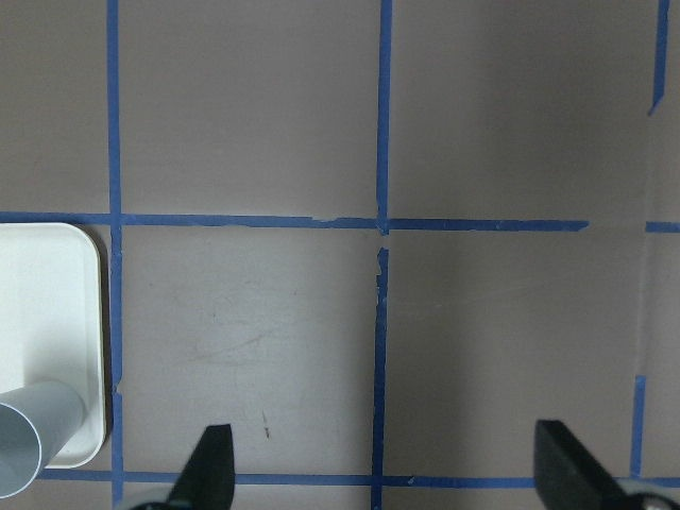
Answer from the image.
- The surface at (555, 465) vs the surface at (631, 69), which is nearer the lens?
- The surface at (555, 465)
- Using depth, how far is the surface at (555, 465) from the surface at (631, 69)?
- 43 centimetres
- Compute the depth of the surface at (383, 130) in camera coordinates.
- 44 centimetres
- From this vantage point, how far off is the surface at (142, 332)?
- 45 centimetres
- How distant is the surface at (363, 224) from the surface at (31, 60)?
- 33 centimetres
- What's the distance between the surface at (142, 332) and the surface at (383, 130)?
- 29 centimetres
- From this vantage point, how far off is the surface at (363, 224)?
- 45 centimetres
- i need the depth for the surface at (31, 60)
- 43 centimetres
